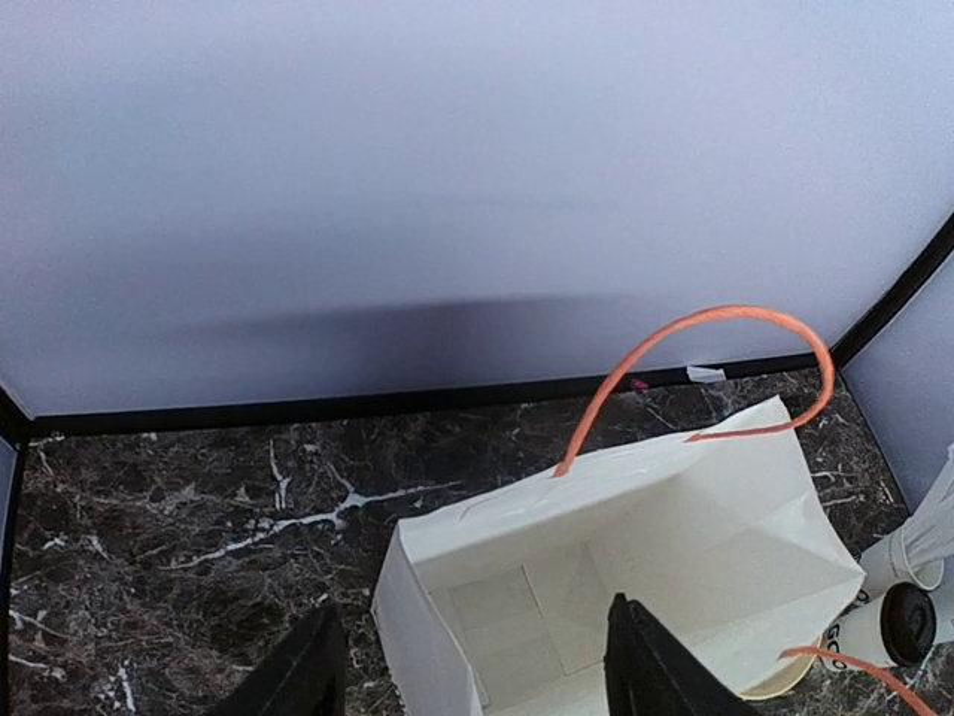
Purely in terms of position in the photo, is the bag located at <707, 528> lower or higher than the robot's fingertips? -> In the photo, the bag located at <707, 528> appears higher than the robot's fingertips.
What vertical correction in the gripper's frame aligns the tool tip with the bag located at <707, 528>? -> The up/down move of the end effector in its own frame that lines it up with the bag located at <707, 528> is 106 mm down.
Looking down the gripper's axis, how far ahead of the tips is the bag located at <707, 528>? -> The along-axis distance from the fingertips to the bag located at <707, 528> works out to 136 mm.
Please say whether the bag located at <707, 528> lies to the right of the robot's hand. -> yes
